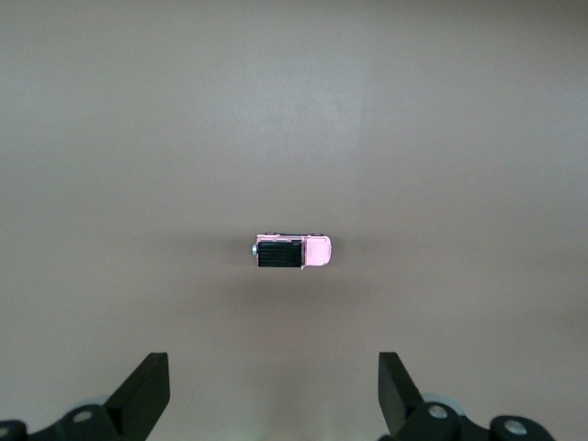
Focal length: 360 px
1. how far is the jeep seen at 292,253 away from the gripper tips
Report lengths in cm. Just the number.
41
